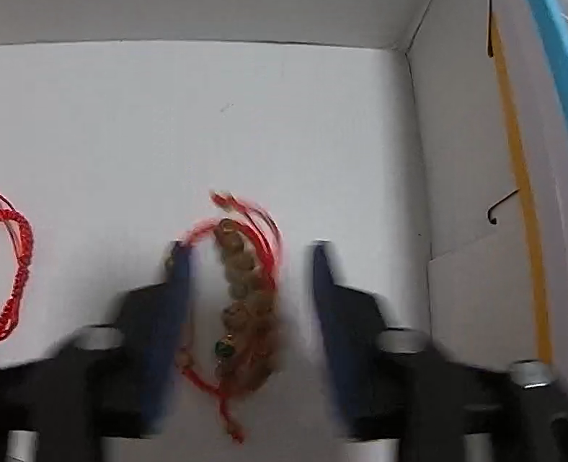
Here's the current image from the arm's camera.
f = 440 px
In the actual world, pixel x=486, y=351 is how far from pixel x=169, y=1?
Roughly 20.1 centimeters in a straight line.
Tell me how far into the scene pixel x=138, y=442 sits, measured from the camera.
Approximately 16.9 centimeters.
What's the range from the camera to pixel x=486, y=351?
Roughly 13.7 centimeters.
Could you estimate how far pixel x=156, y=221 is from the camera?
Roughly 19.1 centimeters.
